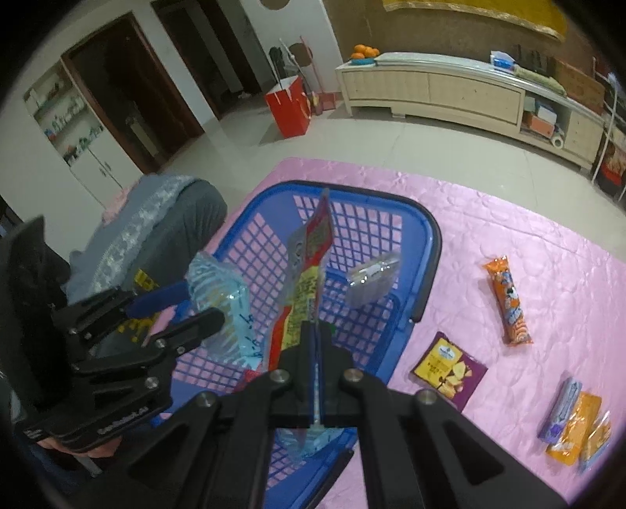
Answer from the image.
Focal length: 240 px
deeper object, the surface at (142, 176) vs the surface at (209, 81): the surface at (209, 81)
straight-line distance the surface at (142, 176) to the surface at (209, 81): 286.5 cm
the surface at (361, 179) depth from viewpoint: 37.5 cm
